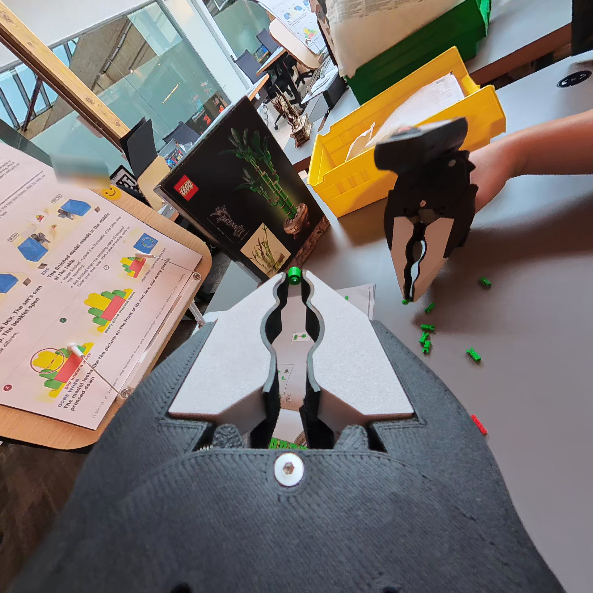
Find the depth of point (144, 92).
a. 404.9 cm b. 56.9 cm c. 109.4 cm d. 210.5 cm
a.
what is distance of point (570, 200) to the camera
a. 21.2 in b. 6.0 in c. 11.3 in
c.
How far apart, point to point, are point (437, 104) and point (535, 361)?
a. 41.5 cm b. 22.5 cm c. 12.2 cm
a.
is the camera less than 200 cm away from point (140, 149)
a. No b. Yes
b.
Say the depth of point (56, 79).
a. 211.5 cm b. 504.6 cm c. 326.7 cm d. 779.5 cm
a.
